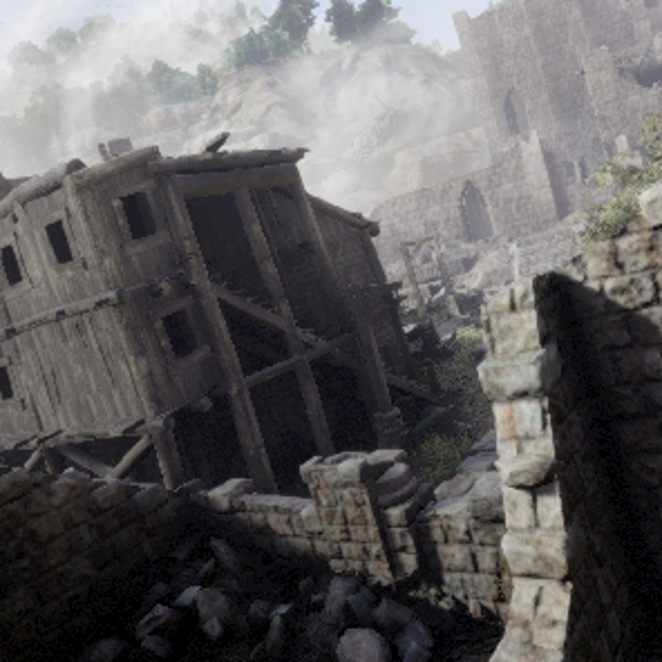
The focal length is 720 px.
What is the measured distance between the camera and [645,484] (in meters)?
9.33

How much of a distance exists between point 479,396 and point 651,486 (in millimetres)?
13850

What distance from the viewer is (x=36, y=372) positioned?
18168mm

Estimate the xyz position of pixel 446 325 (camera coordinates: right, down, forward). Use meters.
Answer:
(5.91, -0.36, 35.83)

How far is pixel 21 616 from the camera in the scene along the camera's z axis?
12.7 metres

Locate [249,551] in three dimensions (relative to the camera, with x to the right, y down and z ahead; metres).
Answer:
(-1.58, 4.38, 14.77)

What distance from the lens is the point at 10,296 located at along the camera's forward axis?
1818cm

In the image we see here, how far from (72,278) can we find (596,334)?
11804 mm

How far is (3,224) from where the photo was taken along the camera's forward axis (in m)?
17.7

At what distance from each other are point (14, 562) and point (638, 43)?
2425 inches

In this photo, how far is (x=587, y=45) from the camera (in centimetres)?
5904

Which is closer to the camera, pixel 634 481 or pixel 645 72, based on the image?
pixel 634 481

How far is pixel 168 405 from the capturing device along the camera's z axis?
16.1 metres

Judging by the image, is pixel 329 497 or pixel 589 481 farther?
pixel 329 497

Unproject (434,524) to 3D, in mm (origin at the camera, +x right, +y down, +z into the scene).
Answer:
(1724, 3109, 11706)

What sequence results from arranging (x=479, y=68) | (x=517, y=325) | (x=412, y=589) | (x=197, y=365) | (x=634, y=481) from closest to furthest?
(x=517, y=325), (x=634, y=481), (x=412, y=589), (x=197, y=365), (x=479, y=68)

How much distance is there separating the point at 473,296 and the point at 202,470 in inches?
973

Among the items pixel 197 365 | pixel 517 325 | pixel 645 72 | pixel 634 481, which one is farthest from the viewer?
pixel 645 72

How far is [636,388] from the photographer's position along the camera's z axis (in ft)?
29.6

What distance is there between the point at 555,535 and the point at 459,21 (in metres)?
62.7

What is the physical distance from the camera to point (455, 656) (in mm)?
10864

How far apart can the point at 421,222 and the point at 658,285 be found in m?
39.8

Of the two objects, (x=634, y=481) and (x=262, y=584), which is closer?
(x=634, y=481)
